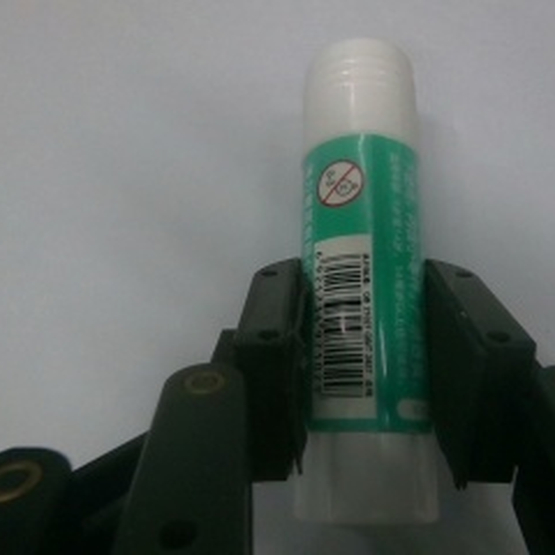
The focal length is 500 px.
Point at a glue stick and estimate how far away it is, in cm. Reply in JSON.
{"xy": [368, 482], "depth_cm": 7.1}
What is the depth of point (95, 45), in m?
0.139
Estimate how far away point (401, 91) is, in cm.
9.3
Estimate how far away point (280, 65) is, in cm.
13.7
